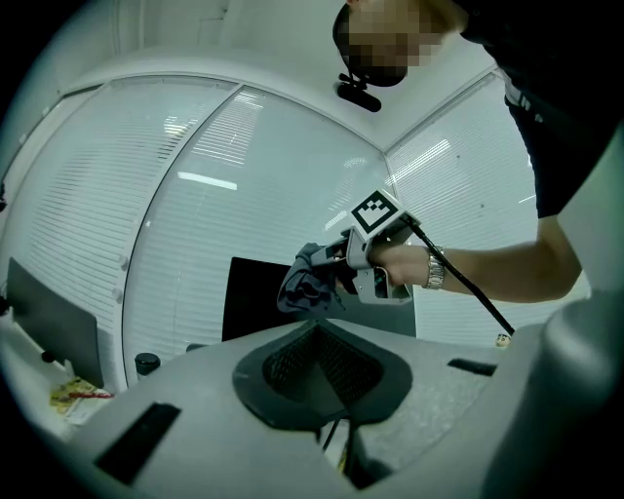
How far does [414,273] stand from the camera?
17.1 cm

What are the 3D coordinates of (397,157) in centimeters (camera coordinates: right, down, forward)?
(72.4, -76.8, 104.3)

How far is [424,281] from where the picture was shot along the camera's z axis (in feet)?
0.537

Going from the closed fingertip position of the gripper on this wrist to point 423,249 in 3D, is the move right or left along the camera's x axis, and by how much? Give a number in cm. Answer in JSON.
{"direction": "right", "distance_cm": 14.1}

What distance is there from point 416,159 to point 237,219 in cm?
126.0

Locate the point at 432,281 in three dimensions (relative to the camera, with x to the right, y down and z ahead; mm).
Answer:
(154, 44, 157)

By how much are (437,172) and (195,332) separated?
1431 mm

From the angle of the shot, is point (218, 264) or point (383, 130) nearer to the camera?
point (218, 264)

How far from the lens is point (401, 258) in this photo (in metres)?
0.182

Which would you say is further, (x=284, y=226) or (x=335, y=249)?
(x=284, y=226)

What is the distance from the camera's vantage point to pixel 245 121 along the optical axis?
0.578 m

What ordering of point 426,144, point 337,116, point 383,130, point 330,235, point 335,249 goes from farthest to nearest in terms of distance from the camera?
point 383,130, point 337,116, point 426,144, point 330,235, point 335,249

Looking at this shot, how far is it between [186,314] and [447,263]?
0.569 m

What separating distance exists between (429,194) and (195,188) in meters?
1.240

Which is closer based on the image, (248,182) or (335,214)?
(248,182)

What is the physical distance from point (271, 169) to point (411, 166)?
1035mm

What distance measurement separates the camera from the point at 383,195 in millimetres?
189

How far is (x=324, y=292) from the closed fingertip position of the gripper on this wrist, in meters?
0.164

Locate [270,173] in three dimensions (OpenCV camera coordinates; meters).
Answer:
(-0.175, -0.305, 0.564)

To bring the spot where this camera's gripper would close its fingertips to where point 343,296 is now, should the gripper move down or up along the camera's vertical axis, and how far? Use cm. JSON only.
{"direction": "down", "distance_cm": 6.7}

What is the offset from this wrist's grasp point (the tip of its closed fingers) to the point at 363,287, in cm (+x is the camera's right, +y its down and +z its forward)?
(6.3, 0.3, 8.7)

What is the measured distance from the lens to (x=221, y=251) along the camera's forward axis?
410mm

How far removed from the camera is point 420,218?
0.833 meters

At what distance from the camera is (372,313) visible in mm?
372

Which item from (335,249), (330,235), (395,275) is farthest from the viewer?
(330,235)

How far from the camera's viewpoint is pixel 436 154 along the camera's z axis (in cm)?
73.6

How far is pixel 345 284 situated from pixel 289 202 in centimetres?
42.2
